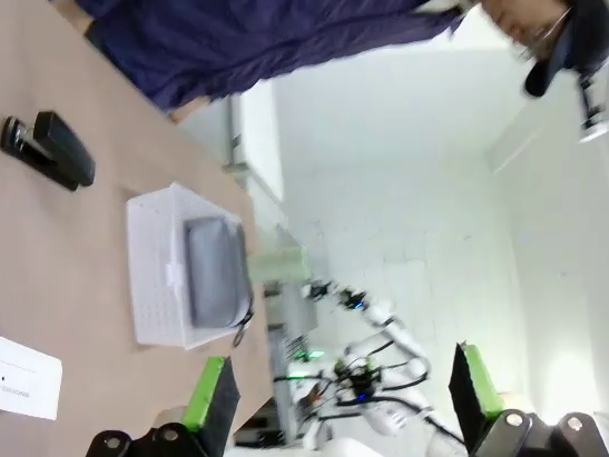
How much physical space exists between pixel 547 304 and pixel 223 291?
3.655 metres

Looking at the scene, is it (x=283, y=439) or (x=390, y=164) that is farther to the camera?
(x=390, y=164)

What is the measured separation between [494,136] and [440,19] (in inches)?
150.26

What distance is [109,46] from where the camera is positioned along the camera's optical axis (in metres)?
0.522

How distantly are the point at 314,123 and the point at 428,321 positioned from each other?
2.278m

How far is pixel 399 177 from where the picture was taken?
4.325m

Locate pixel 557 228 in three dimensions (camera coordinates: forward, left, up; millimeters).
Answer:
(3144, -2279, 28)

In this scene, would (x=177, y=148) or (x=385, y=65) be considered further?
(x=385, y=65)

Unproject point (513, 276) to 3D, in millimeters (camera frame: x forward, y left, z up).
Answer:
(3857, -2223, -489)

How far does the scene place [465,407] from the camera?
0.112m

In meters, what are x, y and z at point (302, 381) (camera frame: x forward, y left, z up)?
(2.400, 0.019, -0.964)

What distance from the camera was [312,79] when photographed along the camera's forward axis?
309.1 cm

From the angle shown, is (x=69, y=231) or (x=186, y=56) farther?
(x=186, y=56)

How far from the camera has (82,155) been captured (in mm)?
356

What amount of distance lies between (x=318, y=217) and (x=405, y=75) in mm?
1852

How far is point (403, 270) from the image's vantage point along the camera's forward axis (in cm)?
407.1

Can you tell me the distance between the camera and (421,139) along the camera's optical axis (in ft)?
13.057

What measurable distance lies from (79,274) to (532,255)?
4.040 m

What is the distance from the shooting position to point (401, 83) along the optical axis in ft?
10.357

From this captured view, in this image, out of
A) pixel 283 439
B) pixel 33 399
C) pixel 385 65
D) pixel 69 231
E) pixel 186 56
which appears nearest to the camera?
pixel 33 399

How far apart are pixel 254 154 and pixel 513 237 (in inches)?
133.36

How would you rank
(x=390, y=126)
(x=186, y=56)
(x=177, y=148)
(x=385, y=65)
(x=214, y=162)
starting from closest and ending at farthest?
(x=186, y=56)
(x=177, y=148)
(x=214, y=162)
(x=385, y=65)
(x=390, y=126)

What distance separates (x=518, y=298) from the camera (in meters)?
3.794
